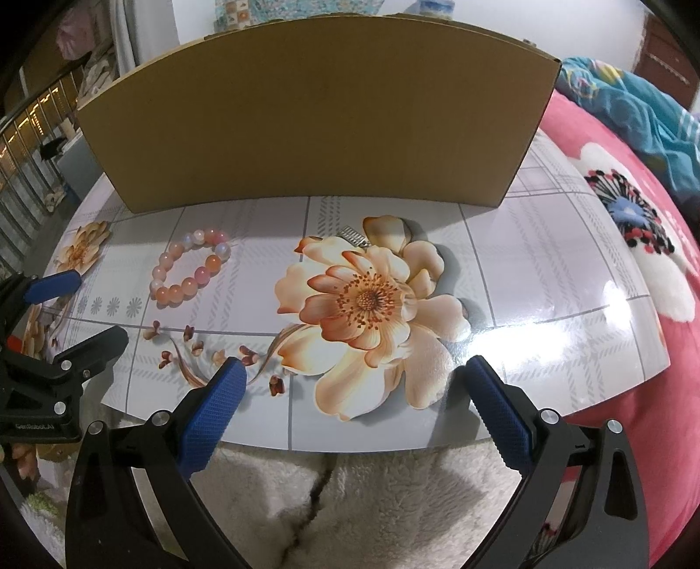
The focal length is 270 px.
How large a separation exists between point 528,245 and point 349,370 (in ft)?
0.45

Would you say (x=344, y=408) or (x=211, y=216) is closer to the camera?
(x=344, y=408)

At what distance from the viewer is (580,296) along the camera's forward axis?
0.407 ft

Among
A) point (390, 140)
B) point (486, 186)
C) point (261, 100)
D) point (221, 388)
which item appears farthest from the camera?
point (486, 186)

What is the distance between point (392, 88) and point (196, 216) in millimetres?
153

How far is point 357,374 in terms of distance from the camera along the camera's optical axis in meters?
0.12

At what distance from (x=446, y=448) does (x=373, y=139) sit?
0.16 meters

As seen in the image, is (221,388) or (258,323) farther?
(258,323)

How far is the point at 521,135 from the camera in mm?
114

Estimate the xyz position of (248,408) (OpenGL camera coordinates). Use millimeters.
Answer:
(-49, -54, -106)

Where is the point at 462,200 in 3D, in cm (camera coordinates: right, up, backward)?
(7.0, 5.9, -16.5)

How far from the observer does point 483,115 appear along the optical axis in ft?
0.35

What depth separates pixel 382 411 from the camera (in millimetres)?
107

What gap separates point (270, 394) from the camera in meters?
0.11

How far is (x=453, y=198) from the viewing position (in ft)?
0.54

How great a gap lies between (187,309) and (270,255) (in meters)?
0.06

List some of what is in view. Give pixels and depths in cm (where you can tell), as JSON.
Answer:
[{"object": "white fluffy rug", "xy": [372, 503], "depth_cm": 9.9}, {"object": "cardboard box", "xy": [315, 117], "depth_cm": 11.7}, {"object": "bead bracelet", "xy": [188, 268]}, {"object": "red blanket", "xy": [621, 210]}, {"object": "large printed flower", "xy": [372, 315], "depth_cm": 12.9}]

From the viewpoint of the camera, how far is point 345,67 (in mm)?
91
